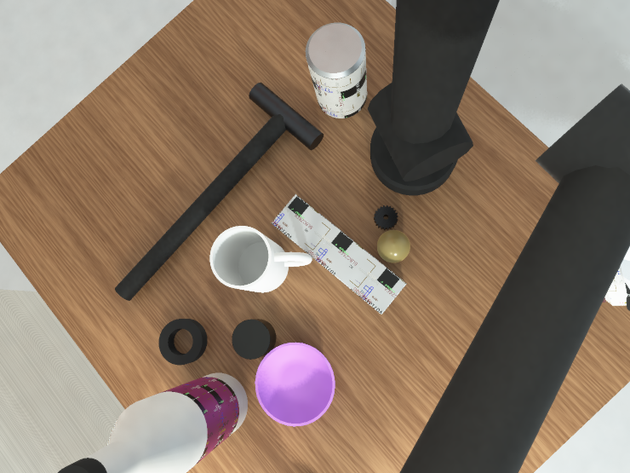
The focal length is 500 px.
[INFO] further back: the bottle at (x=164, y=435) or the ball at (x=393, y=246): the ball
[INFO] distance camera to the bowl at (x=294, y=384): 605 mm
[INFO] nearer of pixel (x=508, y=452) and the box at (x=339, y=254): pixel (x=508, y=452)
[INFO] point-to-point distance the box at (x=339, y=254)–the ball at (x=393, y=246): 64 mm
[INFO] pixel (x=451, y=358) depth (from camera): 592 mm
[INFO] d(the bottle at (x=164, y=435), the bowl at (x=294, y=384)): 221 mm
